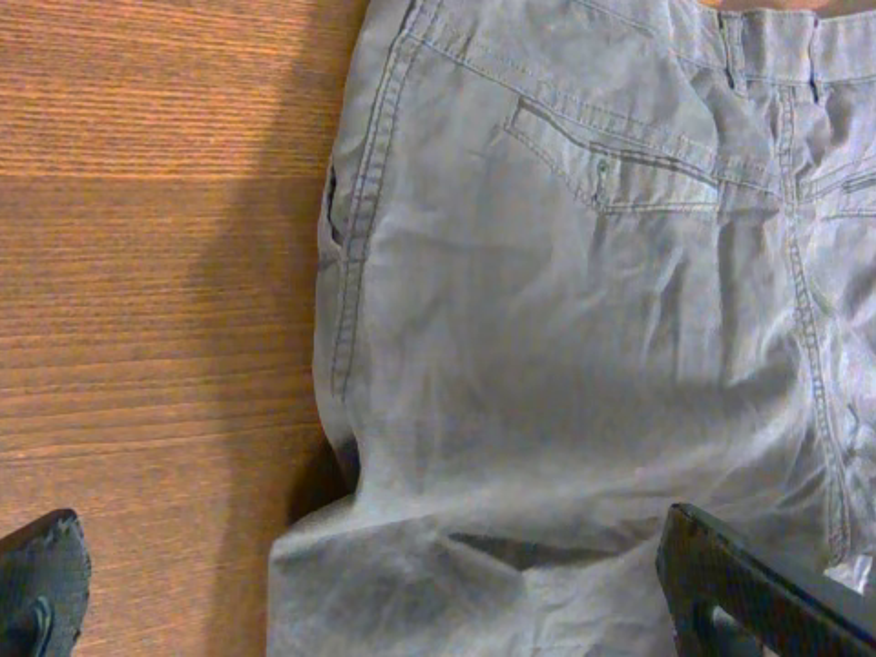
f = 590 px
**Turn this picture through a full turn: is the back pocket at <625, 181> then on the right or left of it?**
right

**Moving the back pocket away from the photo's centre by pushing: which side is the pusher on, right or left?**
left

**For the quickest grab of the shorts at <637, 294>, should the gripper parked at the left or right edge of the picture be used?**
right

